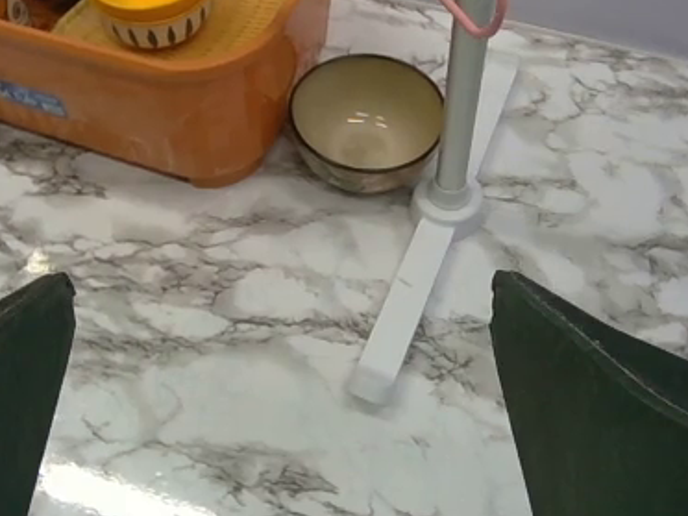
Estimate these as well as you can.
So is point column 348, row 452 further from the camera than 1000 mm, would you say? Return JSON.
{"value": false}
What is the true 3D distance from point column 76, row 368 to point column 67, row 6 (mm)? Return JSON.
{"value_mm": 348}
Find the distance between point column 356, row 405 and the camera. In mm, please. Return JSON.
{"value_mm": 532}
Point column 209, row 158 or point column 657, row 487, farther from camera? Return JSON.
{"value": "point column 209, row 158"}
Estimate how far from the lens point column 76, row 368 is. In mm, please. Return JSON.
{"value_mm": 536}
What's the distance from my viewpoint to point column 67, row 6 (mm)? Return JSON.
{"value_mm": 657}
